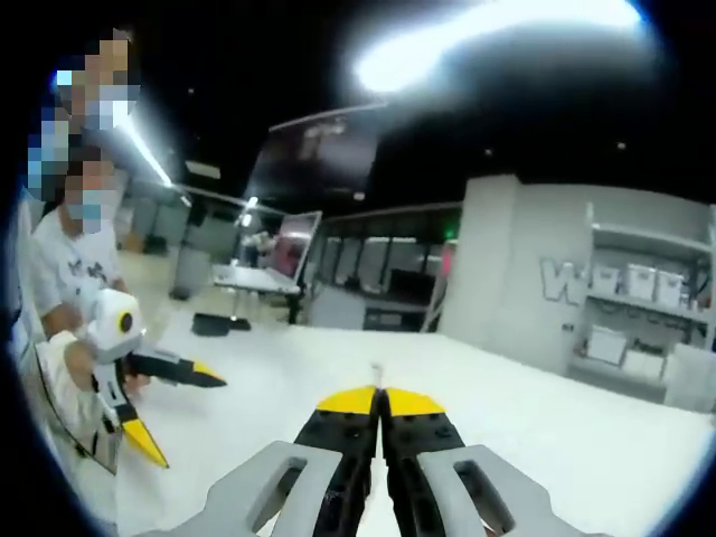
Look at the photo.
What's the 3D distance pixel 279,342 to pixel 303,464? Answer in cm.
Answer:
It's about 58.4cm.
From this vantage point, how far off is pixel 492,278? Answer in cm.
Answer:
Depth: 243.4cm.
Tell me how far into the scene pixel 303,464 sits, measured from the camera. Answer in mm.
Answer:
Roughly 49mm from the viewpoint.
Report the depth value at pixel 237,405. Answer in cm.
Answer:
Depth: 26.6cm.
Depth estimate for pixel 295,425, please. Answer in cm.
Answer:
Depth: 27.1cm.
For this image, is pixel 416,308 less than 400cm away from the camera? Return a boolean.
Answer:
true
